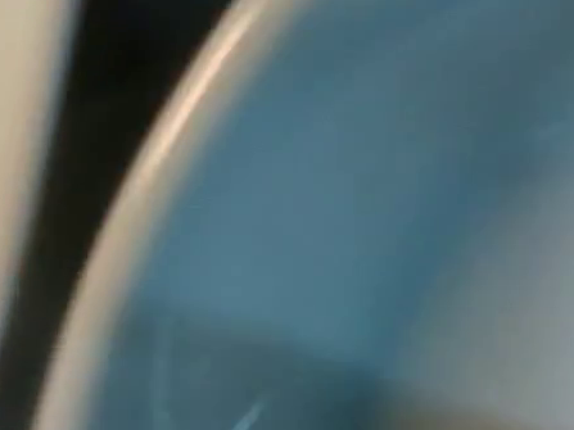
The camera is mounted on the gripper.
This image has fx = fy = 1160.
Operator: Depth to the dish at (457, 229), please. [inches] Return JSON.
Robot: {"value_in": 4.4}
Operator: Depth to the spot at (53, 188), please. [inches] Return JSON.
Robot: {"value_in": 4.6}
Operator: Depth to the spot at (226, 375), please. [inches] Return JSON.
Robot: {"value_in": 4.3}
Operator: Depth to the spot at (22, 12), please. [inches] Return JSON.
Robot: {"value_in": 4.5}
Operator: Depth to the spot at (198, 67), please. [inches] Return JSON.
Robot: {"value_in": 4.6}
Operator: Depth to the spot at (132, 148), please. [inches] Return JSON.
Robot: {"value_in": 4.7}
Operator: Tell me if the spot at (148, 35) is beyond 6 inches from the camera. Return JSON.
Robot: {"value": false}
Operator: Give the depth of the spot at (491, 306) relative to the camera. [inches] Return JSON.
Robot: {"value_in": 4.6}
